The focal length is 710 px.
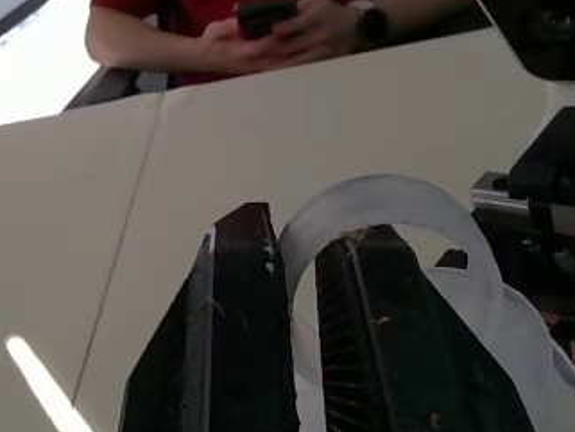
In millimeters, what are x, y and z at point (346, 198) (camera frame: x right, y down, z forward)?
(7, -2, 90)

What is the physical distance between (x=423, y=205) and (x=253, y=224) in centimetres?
2.1

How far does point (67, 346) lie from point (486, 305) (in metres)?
0.382

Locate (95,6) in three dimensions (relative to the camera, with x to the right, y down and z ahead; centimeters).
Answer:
(-30.4, -33.4, 108.6)

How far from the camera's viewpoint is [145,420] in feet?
0.214

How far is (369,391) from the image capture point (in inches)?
2.63

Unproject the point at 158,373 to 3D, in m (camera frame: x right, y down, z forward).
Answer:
(-0.013, 0.015, 0.069)

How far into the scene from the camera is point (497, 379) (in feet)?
0.232

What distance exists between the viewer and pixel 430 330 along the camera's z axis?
72mm

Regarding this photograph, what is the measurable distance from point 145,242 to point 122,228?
1.27 inches

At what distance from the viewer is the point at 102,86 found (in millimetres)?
1091

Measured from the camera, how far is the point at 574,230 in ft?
0.495

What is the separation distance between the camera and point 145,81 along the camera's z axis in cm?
114.2

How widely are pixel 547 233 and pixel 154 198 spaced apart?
0.438 m

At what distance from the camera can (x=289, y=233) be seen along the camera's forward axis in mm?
92

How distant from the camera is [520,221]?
0.157m

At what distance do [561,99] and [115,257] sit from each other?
1.302ft
